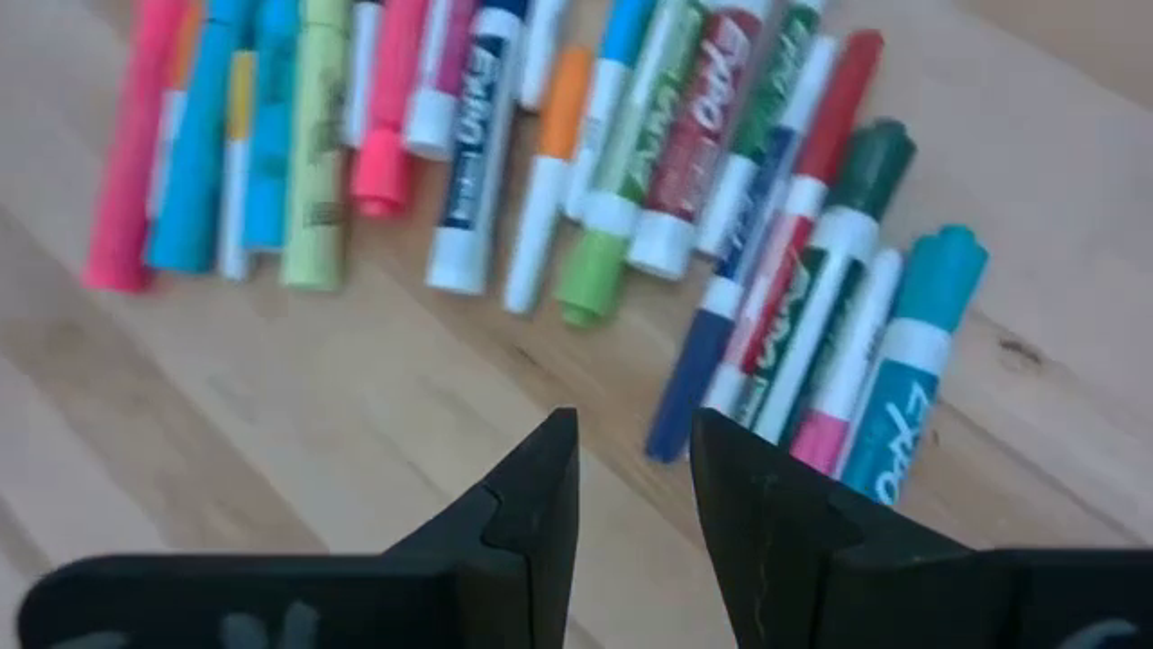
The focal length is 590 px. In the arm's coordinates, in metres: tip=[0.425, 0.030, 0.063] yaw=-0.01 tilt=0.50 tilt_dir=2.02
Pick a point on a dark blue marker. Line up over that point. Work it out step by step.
Dark blue marker: pixel (707, 357)
Spot straight below the gripper: (668, 406)
Offset right in the picture ≈ 0.012 m
Offset up in the picture ≈ 0.015 m
Picture right, in the arm's axes = (cos(yaw), sin(yaw)) = (cos(-0.01), sin(-0.01)) = (1.000, -0.010)
Picture up, in the arm's axes = (-sin(yaw), cos(yaw)) = (0.010, 1.000)
Move = offset right × picture right + offset up × picture up = 0.012 × (1.000, -0.010) + 0.015 × (0.010, 1.000) = (0.012, 0.015) m
New position = tip + move = (0.425, 0.030) + (0.012, 0.015) = (0.437, 0.045) m
Length of the move = √(0.012² + 0.015²) = 0.019 m
Lined up to begin with (within 0.02 m)? 0.019 < 0.02, so yes
